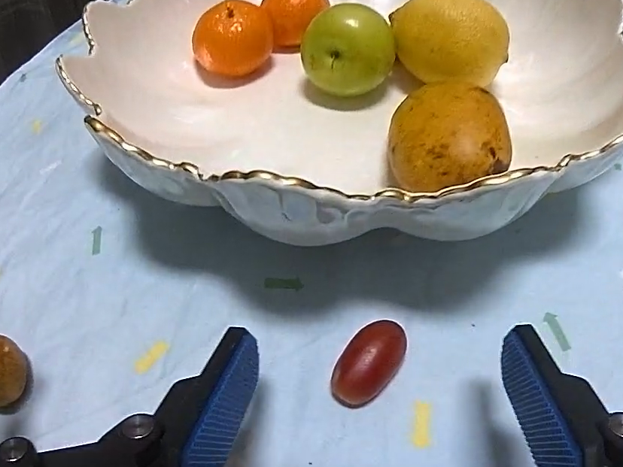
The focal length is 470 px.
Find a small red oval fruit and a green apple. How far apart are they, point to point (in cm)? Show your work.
Small red oval fruit: at (374, 353), depth: about 13.7 cm
Green apple: at (349, 52), depth: about 21.1 cm
Gap across the image: about 11.9 cm
Depth gap = 21.1 - 13.7 = 7.4 cm
Straight-line distance = sqrt(gap across the image^2 + depth gap^2) = sqrt(11.9^2 + 7.4^2) = 14.0 cm
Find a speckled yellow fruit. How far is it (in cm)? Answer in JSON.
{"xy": [449, 137], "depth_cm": 15.8}
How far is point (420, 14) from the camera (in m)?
0.214
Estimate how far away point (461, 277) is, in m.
0.173
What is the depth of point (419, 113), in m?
0.173
